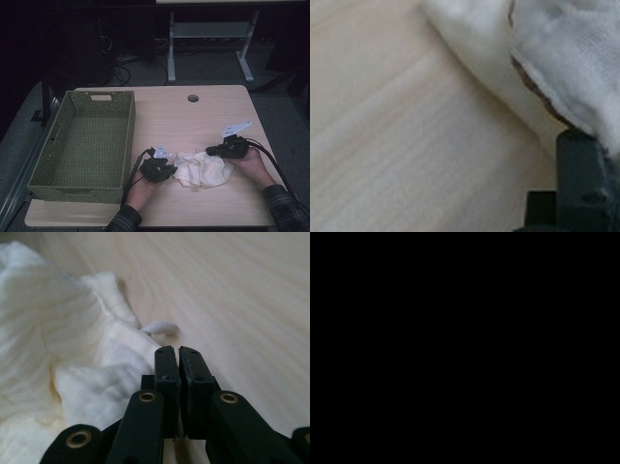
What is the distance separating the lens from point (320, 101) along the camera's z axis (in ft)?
0.47

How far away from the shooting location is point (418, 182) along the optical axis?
0.13m

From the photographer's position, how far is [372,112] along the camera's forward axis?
0.14 m

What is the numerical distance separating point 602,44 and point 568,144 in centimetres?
2.0

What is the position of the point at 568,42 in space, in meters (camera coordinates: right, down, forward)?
(0.019, -0.013, 0.088)

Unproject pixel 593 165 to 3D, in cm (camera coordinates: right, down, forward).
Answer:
(2.2, 0.8, 8.3)

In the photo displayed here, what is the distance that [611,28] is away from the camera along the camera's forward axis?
0.286 feet

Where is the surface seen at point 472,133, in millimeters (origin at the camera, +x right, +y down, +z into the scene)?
(3, 5, 137)

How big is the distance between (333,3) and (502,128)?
0.07 meters

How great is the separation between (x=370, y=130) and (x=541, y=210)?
2.65 inches

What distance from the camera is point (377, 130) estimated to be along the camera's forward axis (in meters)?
0.14

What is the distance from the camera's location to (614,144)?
89mm

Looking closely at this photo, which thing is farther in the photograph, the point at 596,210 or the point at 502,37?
the point at 502,37

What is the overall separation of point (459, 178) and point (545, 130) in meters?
0.03

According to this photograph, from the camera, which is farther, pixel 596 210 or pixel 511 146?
pixel 511 146

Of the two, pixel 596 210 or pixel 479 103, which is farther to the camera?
pixel 479 103

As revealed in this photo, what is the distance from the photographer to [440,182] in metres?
0.13

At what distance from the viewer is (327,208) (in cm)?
12.8

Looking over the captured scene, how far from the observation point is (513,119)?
13.5cm
